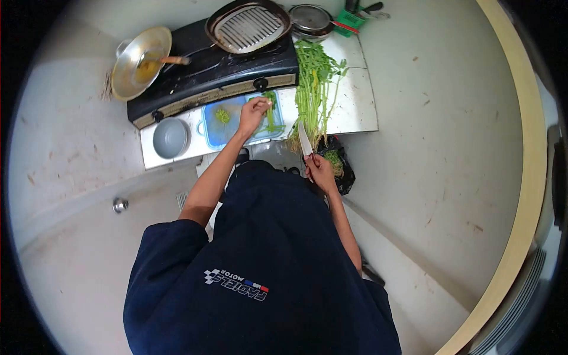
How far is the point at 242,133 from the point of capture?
1.590 ft

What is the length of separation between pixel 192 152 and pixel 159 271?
23.63 inches

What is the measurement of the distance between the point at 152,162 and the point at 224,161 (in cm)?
51.0

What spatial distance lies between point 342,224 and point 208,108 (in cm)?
63.0

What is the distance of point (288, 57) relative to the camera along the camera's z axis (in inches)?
20.62

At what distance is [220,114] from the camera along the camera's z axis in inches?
24.22

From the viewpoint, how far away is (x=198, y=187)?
392mm

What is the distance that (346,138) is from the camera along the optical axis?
1129mm

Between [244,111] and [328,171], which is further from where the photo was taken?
[328,171]

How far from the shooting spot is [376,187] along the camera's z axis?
2.664ft

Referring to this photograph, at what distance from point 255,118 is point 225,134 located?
20.7 centimetres

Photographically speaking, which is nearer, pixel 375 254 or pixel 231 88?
pixel 231 88

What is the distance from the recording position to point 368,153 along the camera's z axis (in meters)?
0.857

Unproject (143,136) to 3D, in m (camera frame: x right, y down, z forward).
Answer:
(-0.673, -0.224, 0.625)

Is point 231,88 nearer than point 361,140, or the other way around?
point 231,88

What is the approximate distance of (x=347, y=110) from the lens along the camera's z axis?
698mm

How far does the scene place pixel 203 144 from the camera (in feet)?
2.122

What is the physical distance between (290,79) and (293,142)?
248 millimetres

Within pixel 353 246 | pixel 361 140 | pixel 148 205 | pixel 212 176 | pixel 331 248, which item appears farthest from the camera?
pixel 361 140

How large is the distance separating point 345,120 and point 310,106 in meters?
0.158

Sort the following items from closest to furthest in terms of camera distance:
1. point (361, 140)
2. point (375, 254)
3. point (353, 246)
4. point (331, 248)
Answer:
point (331, 248) → point (353, 246) → point (375, 254) → point (361, 140)

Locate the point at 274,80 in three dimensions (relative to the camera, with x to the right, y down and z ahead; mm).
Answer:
(-48, -369, 571)

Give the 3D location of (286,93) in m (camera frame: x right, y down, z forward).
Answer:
(-0.006, -0.360, 0.663)
